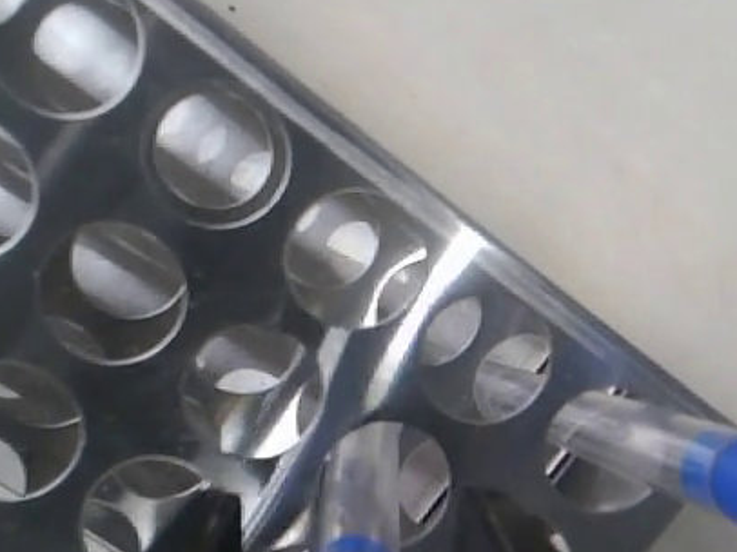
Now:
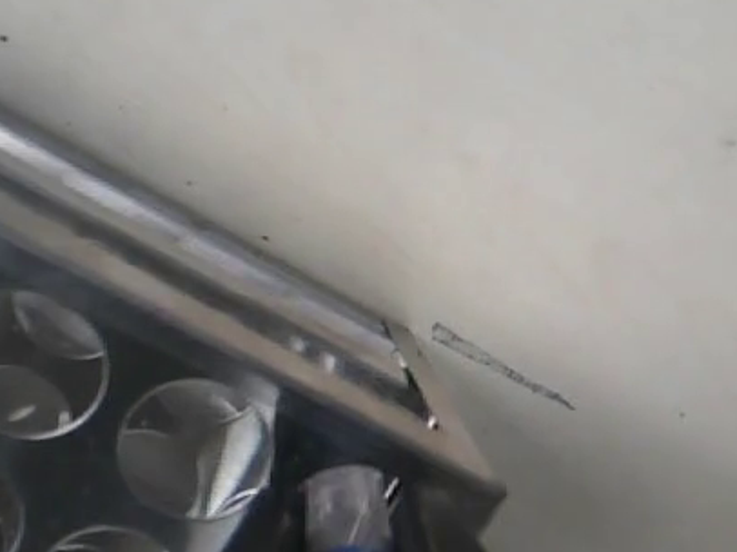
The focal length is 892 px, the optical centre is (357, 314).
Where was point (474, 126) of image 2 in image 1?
[631, 141]
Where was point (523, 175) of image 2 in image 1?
[667, 191]
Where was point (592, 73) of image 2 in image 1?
out of view
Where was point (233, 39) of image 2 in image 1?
[433, 36]
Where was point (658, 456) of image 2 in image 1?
out of view
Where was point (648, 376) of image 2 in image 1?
out of view
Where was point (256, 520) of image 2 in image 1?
on the gripper
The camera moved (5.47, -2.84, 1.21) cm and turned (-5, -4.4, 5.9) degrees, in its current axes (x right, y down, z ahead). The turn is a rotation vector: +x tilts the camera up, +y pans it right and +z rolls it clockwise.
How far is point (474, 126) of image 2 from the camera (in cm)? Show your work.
In image 1: (631, 141)
Lens distortion: small
With the camera's turn undone = (631, 141) rotated by (5, 4.4, -5.9) degrees = (691, 20)
Parallax in x = 691 - 474 = 217 px
Pixels from centre = 691 - 357 = 334 px
Depth = (focal length * move right - pixels from centre * move ahead) / parallax = (892 * 5.47 - 334 * 1.21) / 217 = (4879.24 - 404.14) / 217 = 4475.1 / 217 = 20.6 cm
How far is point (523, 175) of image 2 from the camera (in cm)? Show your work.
In image 1: (667, 191)
Lens distortion: small
With the camera's turn undone = (667, 191) rotated by (5, 4.4, -5.9) degrees = (733, 69)
Parallax in x = 733 - 523 = 210 px
Pixels from centre = 733 - 357 = 376 px
Depth = (focal length * move right - pixels from centre * move ahead) / parallax = (892 * 5.47 - 376 * 1.21) / 210 = (4879.24 - 454.96) / 210 = 4424.28 / 210 = 21.1 cm
